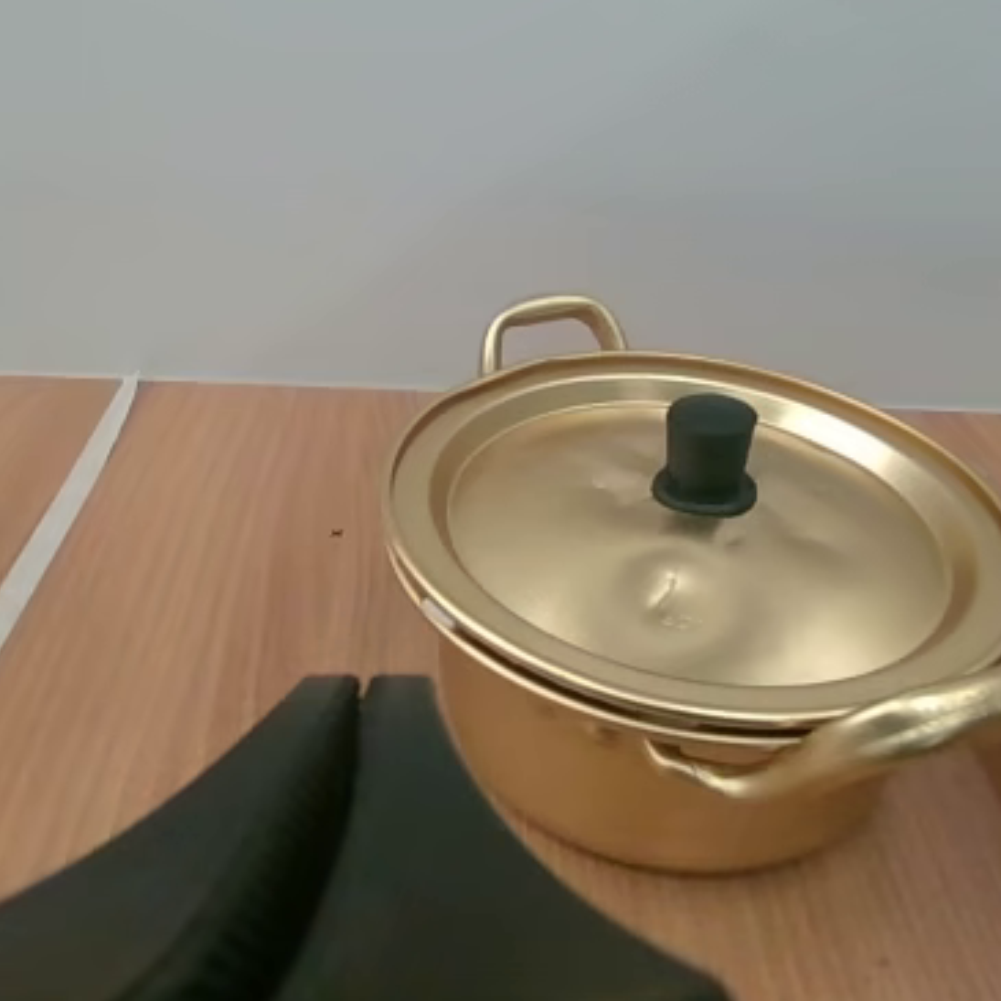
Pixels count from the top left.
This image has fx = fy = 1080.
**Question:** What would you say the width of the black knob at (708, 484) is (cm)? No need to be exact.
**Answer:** Looks like 2cm.

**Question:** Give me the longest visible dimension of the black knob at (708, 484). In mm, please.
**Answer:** Probably 31mm.

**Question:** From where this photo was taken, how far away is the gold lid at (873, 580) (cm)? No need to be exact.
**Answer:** Approximately 26cm.

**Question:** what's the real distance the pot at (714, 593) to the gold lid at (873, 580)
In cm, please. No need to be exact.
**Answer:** About 4cm, straight-line.

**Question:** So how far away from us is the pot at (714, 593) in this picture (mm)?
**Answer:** Roughly 256mm.

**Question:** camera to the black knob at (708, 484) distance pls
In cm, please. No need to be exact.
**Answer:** It's about 28cm away.

